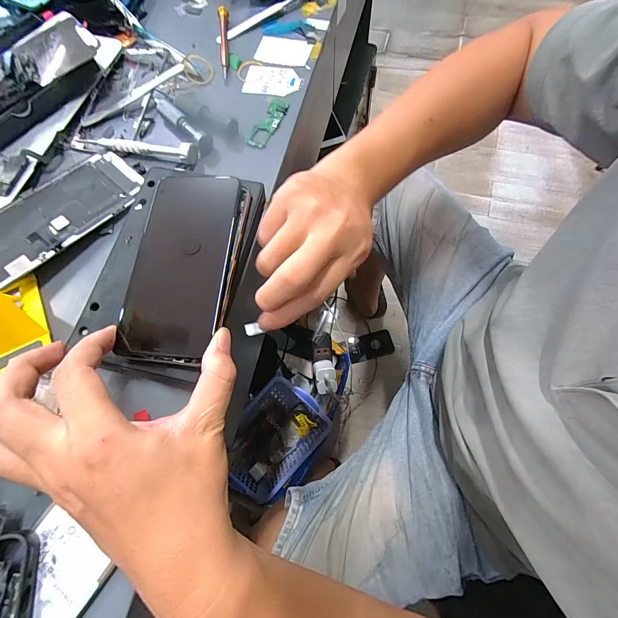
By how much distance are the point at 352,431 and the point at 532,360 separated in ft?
2.22

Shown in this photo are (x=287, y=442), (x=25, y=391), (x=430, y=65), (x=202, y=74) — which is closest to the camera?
(x=25, y=391)

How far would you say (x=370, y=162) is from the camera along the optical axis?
28.3 centimetres

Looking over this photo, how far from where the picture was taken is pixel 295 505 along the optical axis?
0.43m

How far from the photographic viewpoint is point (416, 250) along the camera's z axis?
52.0 cm

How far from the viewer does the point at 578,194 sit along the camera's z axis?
107.1 cm

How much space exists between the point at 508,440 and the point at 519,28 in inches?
14.71

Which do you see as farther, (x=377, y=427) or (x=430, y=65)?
(x=430, y=65)

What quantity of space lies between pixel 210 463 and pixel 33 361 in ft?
0.43

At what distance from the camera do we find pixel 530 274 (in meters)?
0.33

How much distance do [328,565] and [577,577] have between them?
0.25 m

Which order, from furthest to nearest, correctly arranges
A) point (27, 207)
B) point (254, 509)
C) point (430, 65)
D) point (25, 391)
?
point (430, 65) → point (254, 509) → point (27, 207) → point (25, 391)

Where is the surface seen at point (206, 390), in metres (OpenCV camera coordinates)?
(-0.064, 0.051, 0.200)

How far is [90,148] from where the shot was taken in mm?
323

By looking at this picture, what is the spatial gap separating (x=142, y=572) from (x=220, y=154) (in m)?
0.33

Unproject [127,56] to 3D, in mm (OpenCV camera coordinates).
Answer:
(-206, -286, 364)

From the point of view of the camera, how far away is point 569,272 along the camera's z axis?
27.6 cm

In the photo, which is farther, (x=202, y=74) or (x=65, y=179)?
(x=202, y=74)

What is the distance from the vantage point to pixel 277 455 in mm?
710

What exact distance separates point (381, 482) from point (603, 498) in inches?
10.28

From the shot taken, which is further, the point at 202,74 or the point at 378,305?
the point at 378,305

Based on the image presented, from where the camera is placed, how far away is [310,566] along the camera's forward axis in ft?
1.20

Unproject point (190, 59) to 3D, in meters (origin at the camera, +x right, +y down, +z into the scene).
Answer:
(-0.127, -0.269, 0.345)
